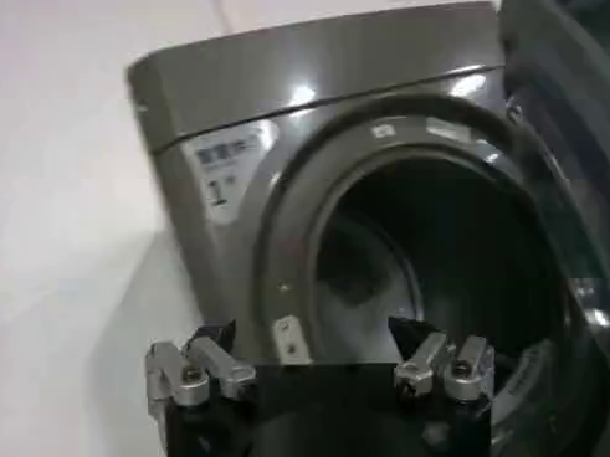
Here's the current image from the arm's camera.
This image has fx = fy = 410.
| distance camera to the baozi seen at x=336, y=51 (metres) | Not in frame. |
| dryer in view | 1. |
